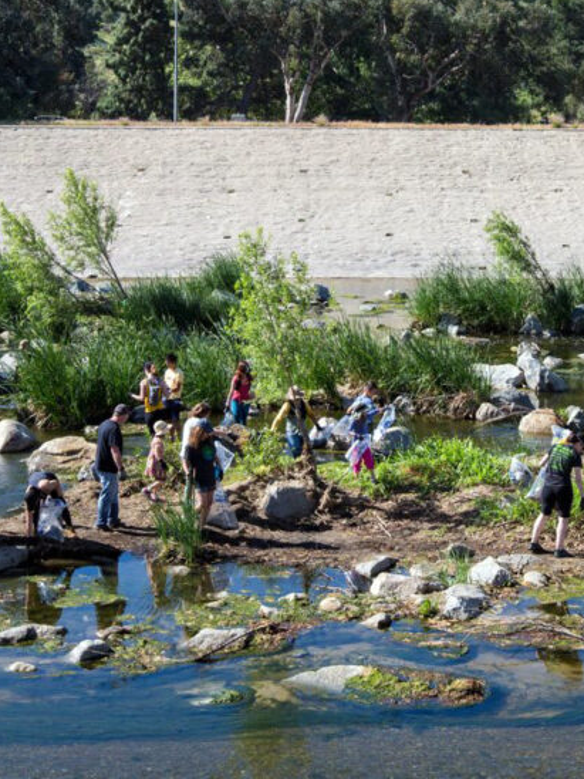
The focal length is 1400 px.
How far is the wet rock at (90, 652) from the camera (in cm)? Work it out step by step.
Opposite edges: (66, 659), (110, 644)
Physical span ~ 36.9 cm
Apparent span = sqrt((110 - 66)**2 + (659 - 644)**2) = 46 px
Distance = focal length * physical span / apparent span = 1400 * 36.9 / 46 = 1123.0 cm
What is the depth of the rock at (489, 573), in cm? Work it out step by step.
Opposite edges: (467, 573), (512, 574)
Physical span ~ 40.7 cm
Apparent span = sqrt((512 - 467)**2 + (574 - 573)**2) = 45 px
Distance = focal length * physical span / apparent span = 1400 * 40.7 / 45 = 1266.2 cm
